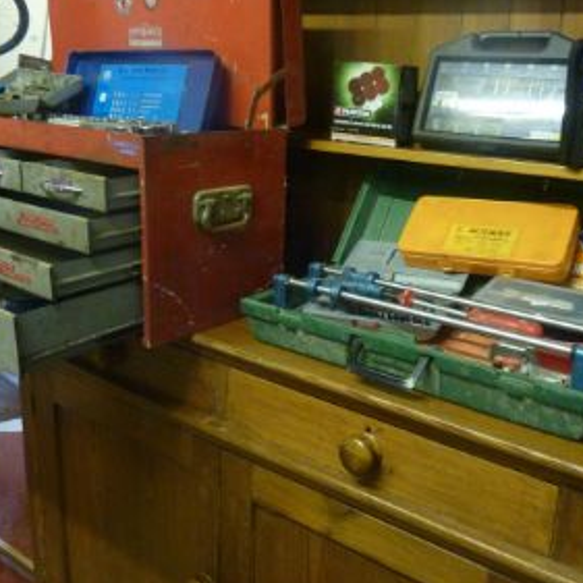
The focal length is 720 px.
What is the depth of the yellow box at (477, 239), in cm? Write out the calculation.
Opposite edges: (403, 226), (577, 246)
Physical size ≈ 26.4 cm
Apparent size = √((577 − 403)² + (246 − 226)²) = 175 px
Distance = focal length × physical size ÷ apparent size = 720 × 26.4 ÷ 175 = 108.6 cm
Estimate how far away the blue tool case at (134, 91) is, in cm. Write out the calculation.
Opposite edges: (66, 71), (222, 71)
Physical size ≈ 26.7 cm
Apparent size = 222 − 66 = 156 px
Distance = focal length × physical size ÷ apparent size = 720 × 26.7 ÷ 156 = 123.2 cm
